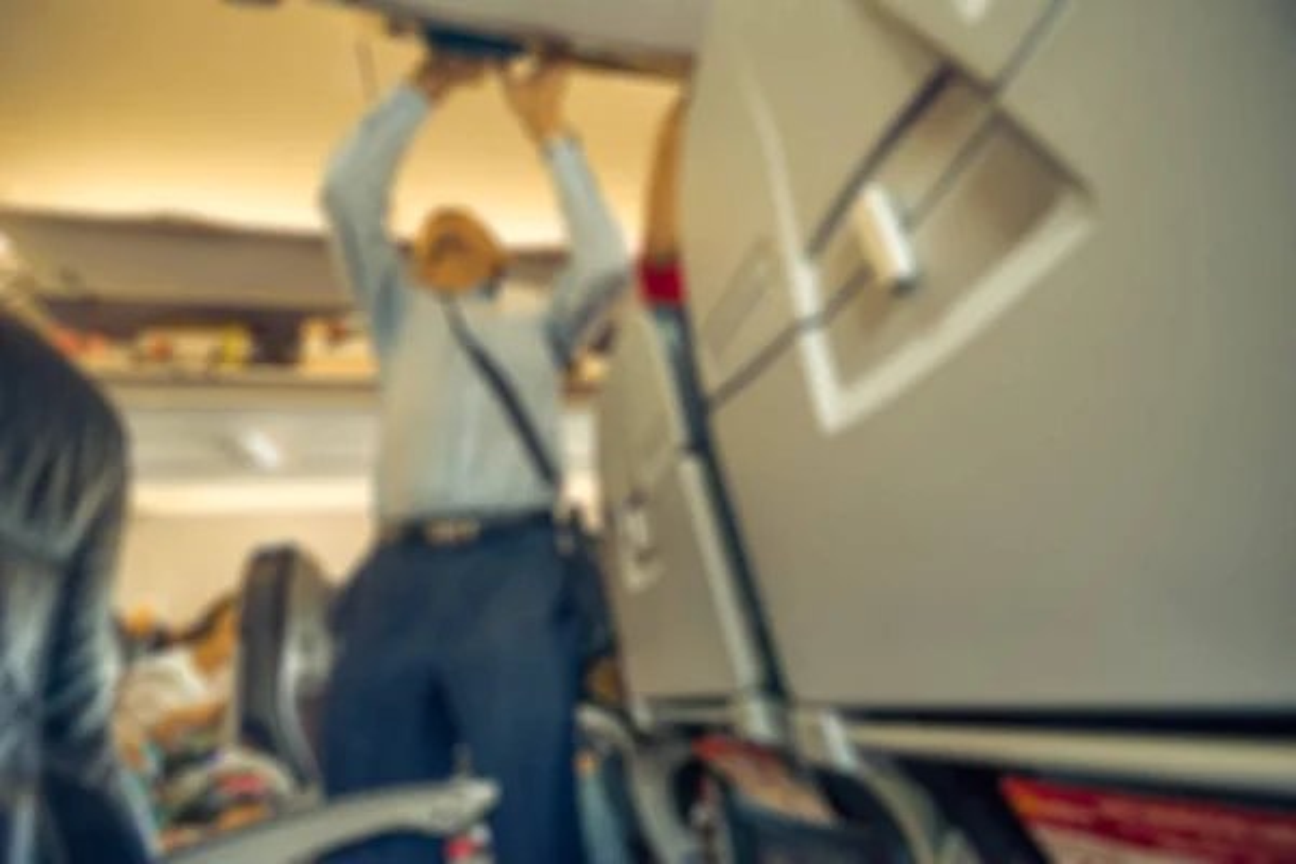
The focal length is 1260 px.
need distance the seat back at [668, 532] to the light blue dress shirt at [422, 344]
Give it in m. Use a full sentence.
Answer:
The segment joining the seat back at [668, 532] and the light blue dress shirt at [422, 344] has a length of 0.95m.
closer to camera: the seat back at [668, 532] or the surface at [1143, 577]? Use a full sentence.
Answer:
Measured from the camera, the closer of the seat back at [668, 532] and the surface at [1143, 577] is the surface at [1143, 577].
Taking 1m as the threshold, is the light blue dress shirt beyond it from the camera? (Y/N)
Answer:
Y
Length of the straight line joining the surface at [804, 234] and the surface at [1143, 577] in m? Use a full sentence.
Answer:
The distance from the surface at [804, 234] to the surface at [1143, 577] is 0.53m.
From where this photo was taken, how far away is the surface at [1096, 301] in m? Use a full sentence.
Answer:
Looking through the camera, the surface at [1096, 301] is about 1.12m away.
Depth reading at the surface at [1130, 657] in m? Use a full sentence.
Answer:
The camera sees the surface at [1130, 657] at a depth of 1.14m.
